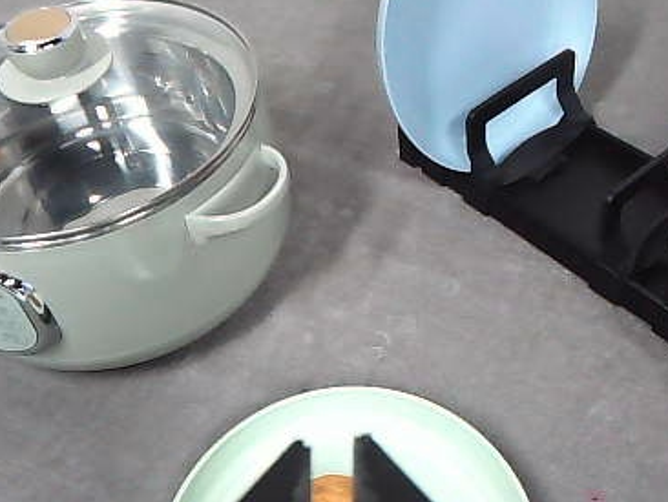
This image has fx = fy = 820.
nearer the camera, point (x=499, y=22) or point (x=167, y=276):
Point (x=167, y=276).
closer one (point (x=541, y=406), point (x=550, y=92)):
Point (x=541, y=406).
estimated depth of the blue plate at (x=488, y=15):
608 millimeters.
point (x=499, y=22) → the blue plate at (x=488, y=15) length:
11 millimeters.
